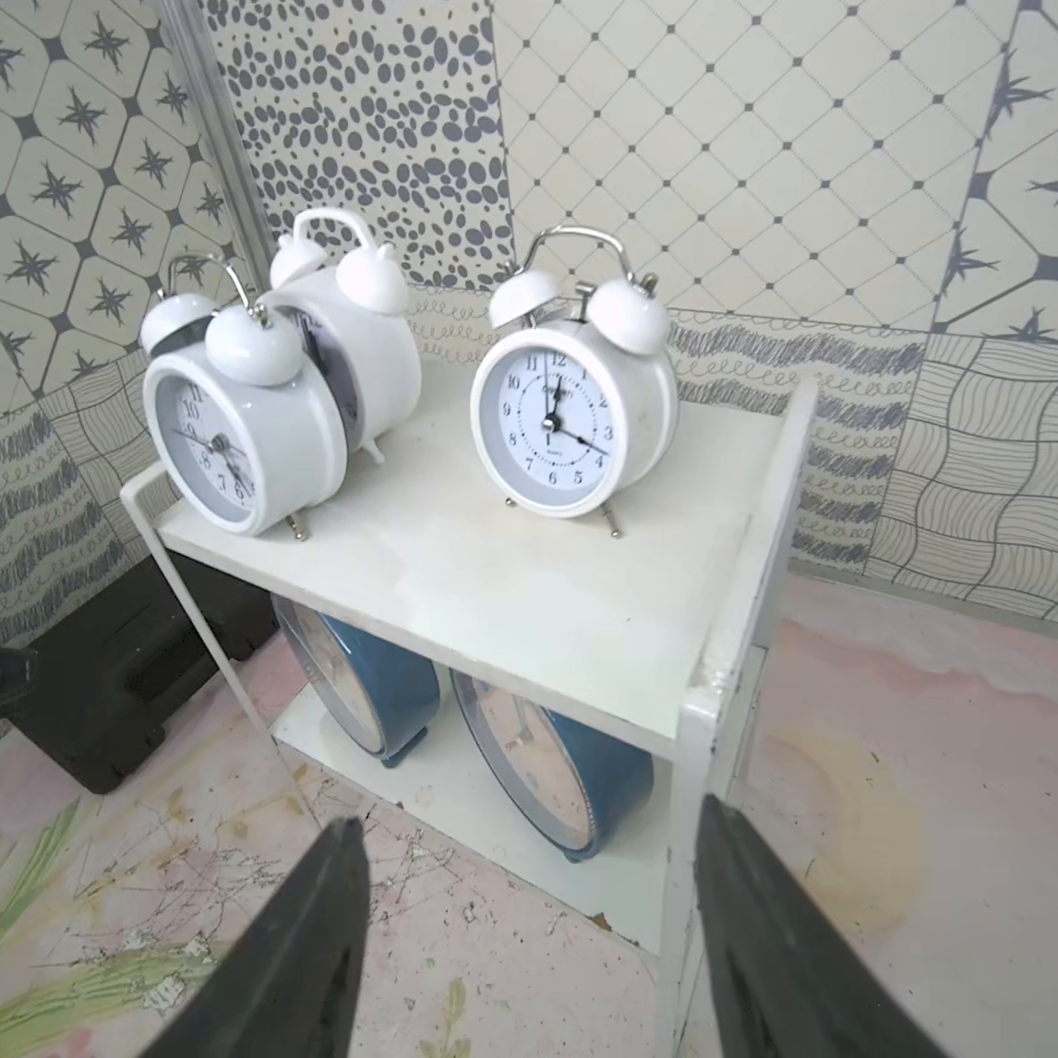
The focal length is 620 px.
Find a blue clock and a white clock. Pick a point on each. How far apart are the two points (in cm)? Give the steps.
Blue clock: at (373, 682), depth ≈ 32.8 cm
White clock: at (576, 386), depth ≈ 24.3 cm
Difference in the image plane ≈ 16.6 cm
Depth difference = 32.8 − 24.3 = 8.5 cm
Distance = √(difference in the image plane² + depth difference²) = √(16.6² + 8.5²) = 18.6 cm
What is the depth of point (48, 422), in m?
0.67
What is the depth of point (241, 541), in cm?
30.3
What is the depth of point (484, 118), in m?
0.63
